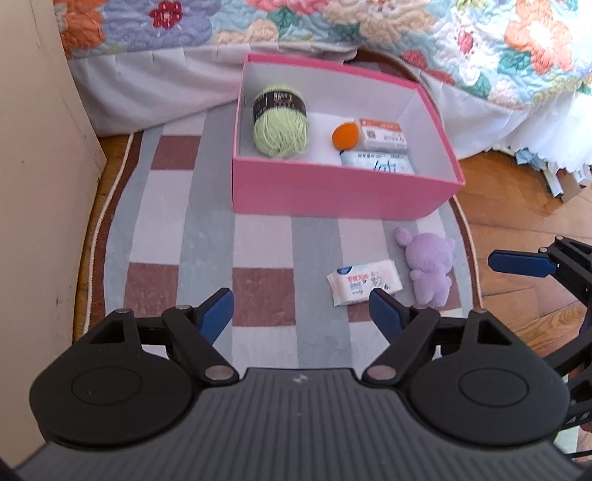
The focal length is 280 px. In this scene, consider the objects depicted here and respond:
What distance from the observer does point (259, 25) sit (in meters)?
0.334

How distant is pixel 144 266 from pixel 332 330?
0.231 meters

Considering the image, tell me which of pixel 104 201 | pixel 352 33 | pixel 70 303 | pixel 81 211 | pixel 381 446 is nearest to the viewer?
pixel 381 446

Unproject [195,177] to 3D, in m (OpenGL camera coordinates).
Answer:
(-0.140, 0.070, -0.352)

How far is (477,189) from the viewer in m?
0.487

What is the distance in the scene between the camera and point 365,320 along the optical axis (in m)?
0.315

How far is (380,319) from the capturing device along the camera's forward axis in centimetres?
12.2

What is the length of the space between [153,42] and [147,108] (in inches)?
4.11

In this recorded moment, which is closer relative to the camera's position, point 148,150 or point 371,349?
point 371,349

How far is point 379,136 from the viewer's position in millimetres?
409

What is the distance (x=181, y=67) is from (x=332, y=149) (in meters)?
0.263

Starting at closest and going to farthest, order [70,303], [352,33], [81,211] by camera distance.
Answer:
[70,303] < [81,211] < [352,33]

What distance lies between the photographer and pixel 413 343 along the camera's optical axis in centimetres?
7.1

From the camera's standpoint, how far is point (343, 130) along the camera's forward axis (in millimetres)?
392

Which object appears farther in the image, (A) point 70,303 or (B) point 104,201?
(B) point 104,201

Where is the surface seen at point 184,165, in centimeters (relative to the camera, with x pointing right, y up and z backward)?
(-15.9, 8.9, -35.8)

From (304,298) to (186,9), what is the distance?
1.346 ft

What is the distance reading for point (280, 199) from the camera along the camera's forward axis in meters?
0.317

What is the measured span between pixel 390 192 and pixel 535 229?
20.21 inches

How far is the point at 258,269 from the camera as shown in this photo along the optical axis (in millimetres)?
316

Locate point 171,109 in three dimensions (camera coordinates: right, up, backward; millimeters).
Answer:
(-195, 182, -364)

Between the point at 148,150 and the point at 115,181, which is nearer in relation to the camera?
the point at 115,181

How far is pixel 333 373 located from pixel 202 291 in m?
0.260
